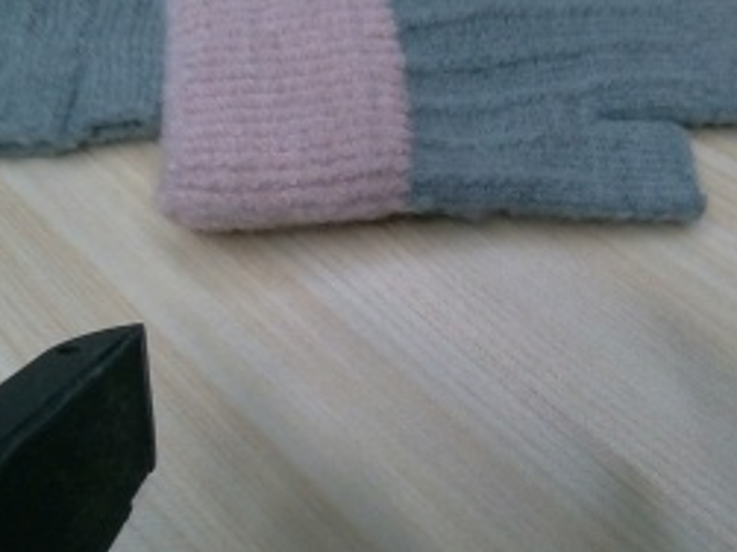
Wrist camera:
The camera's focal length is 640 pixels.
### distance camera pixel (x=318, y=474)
0.119m

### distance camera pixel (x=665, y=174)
0.143m

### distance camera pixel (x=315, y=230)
0.145m

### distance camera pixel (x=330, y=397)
0.126m

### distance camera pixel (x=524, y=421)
0.121m

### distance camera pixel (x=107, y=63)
0.175m

